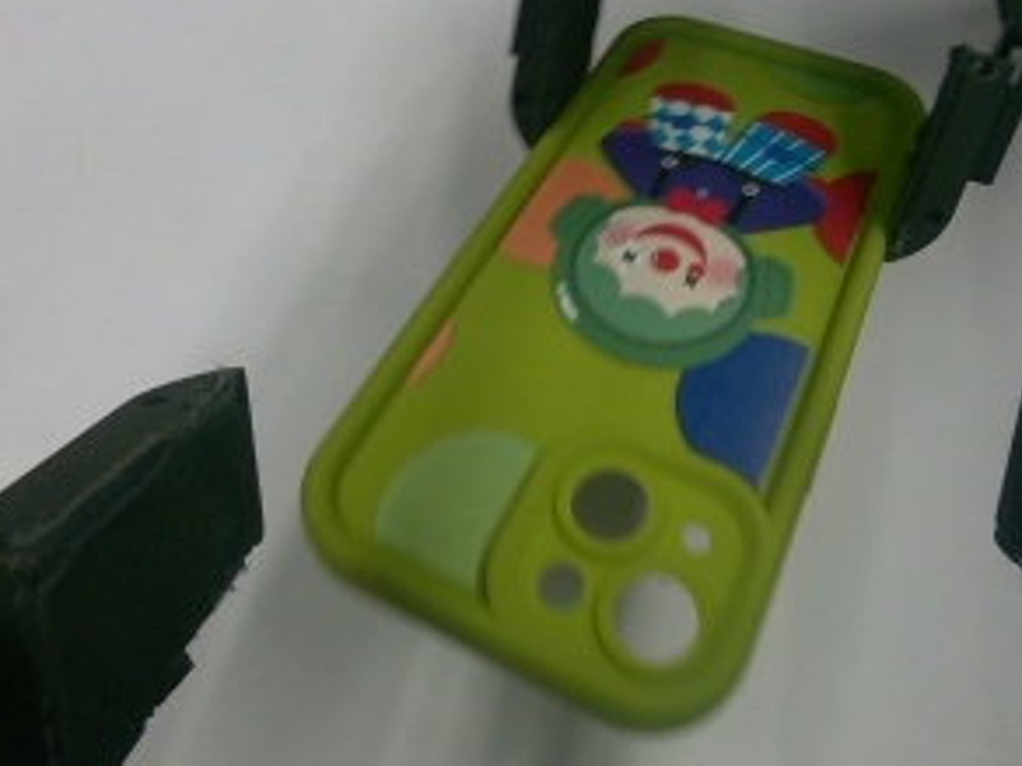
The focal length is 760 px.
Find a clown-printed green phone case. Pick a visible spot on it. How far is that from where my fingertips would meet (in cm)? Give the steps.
Where the fingertips would meet: pixel (624, 396), depth ~ 11.4 cm
Clown-printed green phone case: pixel (568, 456), depth ~ 12.9 cm
Forward = object depth - fingertip depth = 12.9 - 11.4 = 1.5 cm
Right of the fingertips ~ -0.8 cm
Down from the fingertips ~ 1.1 cm
Total distance = sqrt(forward**2 + right**2 + down**2) = sqrt(1.5**2 + (-0.8)**2 + 1.1**2) = 2.0 cm
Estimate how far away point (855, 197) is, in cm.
15.8
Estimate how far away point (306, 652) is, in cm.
18.0
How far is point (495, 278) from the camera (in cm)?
14.9
